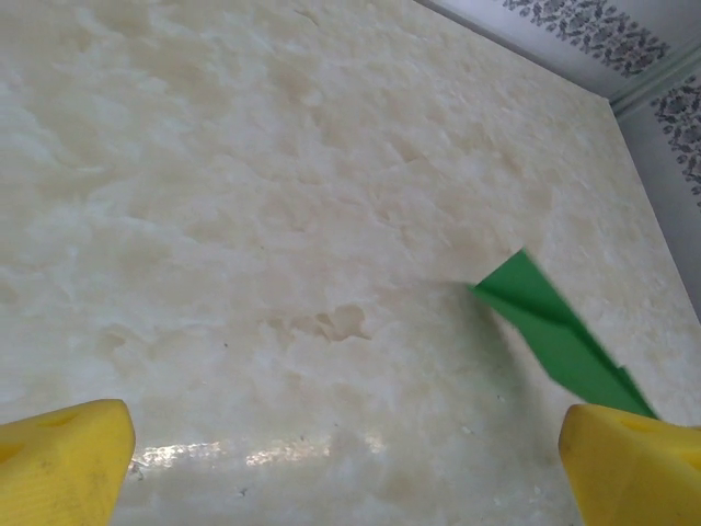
Of the pair the surface at [594, 35] and the surface at [621, 287], the one farther out is the surface at [594, 35].
For the surface at [364, 384] versus the surface at [621, 132], closer to the camera is the surface at [364, 384].
The z-distance from the camera to the surface at [612, 469] is 3.0in.
